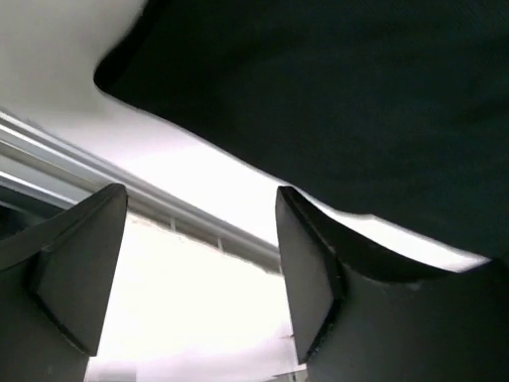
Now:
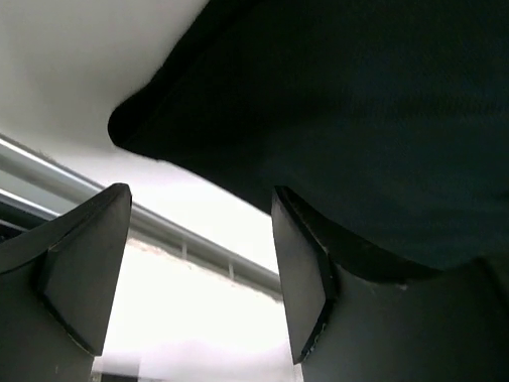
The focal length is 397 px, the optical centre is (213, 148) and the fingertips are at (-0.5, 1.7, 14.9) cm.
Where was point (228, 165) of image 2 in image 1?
[211, 118]
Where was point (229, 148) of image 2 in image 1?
[211, 98]
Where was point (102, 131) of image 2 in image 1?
[87, 89]
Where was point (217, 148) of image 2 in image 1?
[200, 99]
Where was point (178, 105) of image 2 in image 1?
[160, 53]
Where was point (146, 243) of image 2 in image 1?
[136, 216]
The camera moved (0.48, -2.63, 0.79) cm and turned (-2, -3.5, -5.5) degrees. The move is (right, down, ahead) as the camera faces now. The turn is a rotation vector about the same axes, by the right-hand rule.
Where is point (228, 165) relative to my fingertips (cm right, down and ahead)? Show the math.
Match in image 1: (211, 118)
Lens distortion: small
With the camera's turn undone = (211, 118) rotated by (2, 3.5, 5.5) degrees = (239, 105)
Parallax in y = 105 - 165 = -60 px
Pixels from centre = 105 - 148 = -43 px
Depth = (focal length × move down - pixels from centre × move ahead) / parallax = (397 × (-2.63) - (-43) × 0.79) / (-60) = (-1044.11 - (-33.97)) / (-60) = -1010.14 / (-60) = 16.8 cm
Right of the camera = (x - centre x) × depth / focal length = (228 - 213) × 16.8 / 397 = 0.6 cm
Down from the camera = (y - centre y) × depth / focal length = (165 - 148) × 16.8 / 397 = 0.7 cm
From the fingertips = (right, down, depth) - fingertips = (0.6, 0.7, 16.8) - (-0.5, 1.7, 14.9) = (1.1, -1.0, 1.9) cm
Would the fingertips close on that exact spot? no
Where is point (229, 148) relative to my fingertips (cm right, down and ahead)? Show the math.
Match in image 1: (211, 98)
Lens distortion: small
With the camera's turn undone = (211, 98) rotated by (2, 3.5, 5.5) degrees = (241, 85)
Parallax in y = 85 - 148 = -63 px
Pixels from centre = 85 - 148 = -63 px
Depth = (focal length × move down - pixels from centre × move ahead) / parallax = (397 × (-2.63) - (-63) × 0.79) / (-63) = (-1044.11 - (-49.77)) / (-63) = -994.34 / (-63) = 15.8 cm
Right of the camera = (x - centre x) × depth / focal length = (229 - 213) × 15.8 / 397 = 0.6 cm
Down from the camera = (y - centre y) × depth / focal length = (148 - 148) × 15.8 / 397 = 0.0 cm
From the fingertips = (right, down, depth) - fingertips = (0.6, 0.0, 15.8) - (-0.5, 1.7, 14.9) = (1.1, -1.7, 0.9) cm
Would the fingertips close on that exact spot? no
